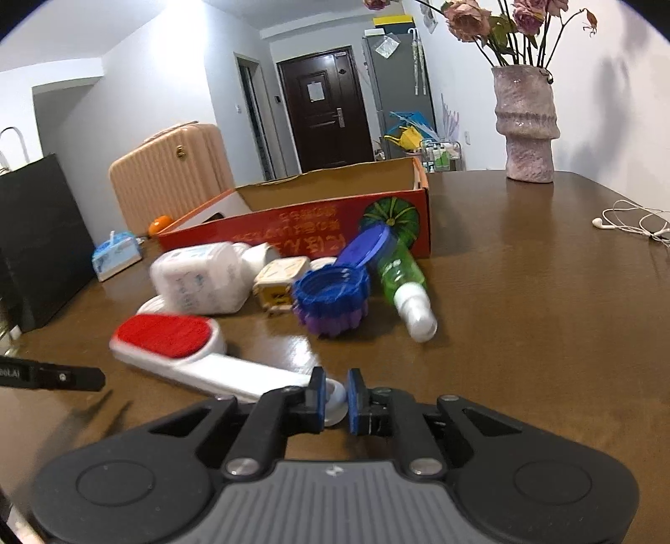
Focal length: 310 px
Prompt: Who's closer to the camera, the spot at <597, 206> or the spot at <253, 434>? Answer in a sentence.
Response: The spot at <253, 434> sits closer.

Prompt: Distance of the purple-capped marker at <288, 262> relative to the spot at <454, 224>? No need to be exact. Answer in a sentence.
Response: I'd need a view that shows the purple-capped marker, and this one doesn't.

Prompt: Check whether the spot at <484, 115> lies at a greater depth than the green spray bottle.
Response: yes

